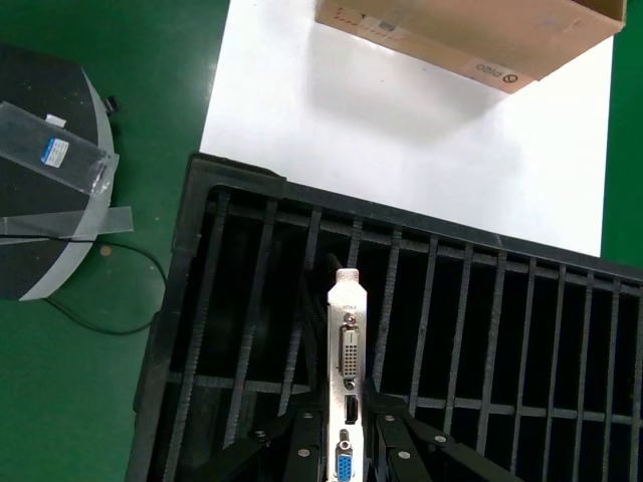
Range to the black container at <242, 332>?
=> 13 inches.
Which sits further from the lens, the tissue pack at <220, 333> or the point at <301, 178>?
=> I'd need a view that shows the tissue pack, and this one doesn't.
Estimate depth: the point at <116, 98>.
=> 43 inches.
